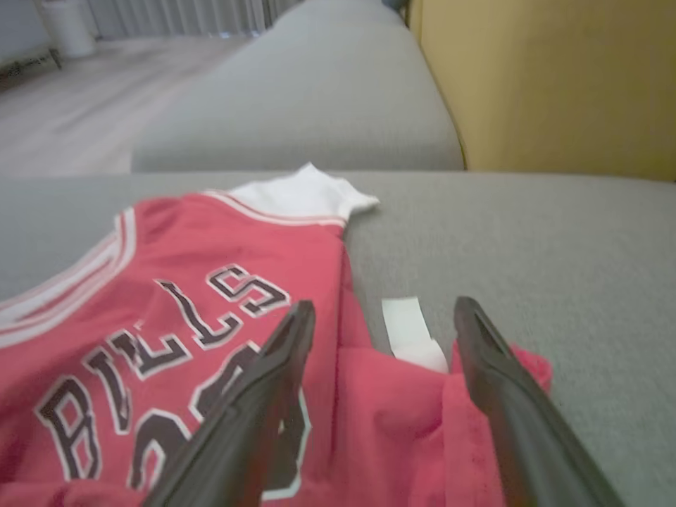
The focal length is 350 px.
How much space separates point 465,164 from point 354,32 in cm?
80.3

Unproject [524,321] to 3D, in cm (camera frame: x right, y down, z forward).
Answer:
(12.2, 4.4, 21.1)

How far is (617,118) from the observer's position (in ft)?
1.399

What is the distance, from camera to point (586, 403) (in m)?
0.167

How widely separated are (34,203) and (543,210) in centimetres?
51.2

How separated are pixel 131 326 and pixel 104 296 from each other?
3.9cm

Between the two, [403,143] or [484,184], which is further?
[403,143]

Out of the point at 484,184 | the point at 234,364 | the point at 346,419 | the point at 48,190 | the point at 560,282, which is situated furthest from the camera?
the point at 48,190

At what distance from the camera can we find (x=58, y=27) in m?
2.756

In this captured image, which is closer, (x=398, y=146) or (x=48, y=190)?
(x=48, y=190)

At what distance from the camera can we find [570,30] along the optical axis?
0.383 m

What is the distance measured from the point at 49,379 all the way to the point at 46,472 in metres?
0.046

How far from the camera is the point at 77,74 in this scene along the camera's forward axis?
2520 millimetres

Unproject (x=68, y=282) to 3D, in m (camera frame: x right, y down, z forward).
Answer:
(-0.197, 0.022, 0.273)

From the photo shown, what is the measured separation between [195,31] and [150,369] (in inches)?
157.81

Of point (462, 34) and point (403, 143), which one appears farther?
point (462, 34)

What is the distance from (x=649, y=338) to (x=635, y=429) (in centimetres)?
7.1

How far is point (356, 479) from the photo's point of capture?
0.443 feet

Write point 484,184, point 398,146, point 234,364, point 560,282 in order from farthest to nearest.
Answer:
point 398,146 → point 484,184 → point 560,282 → point 234,364

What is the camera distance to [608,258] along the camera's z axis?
0.829 feet

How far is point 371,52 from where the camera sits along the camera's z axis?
936mm

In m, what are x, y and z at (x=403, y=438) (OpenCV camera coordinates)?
(0.029, 0.083, 0.147)

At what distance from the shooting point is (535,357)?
0.183 meters
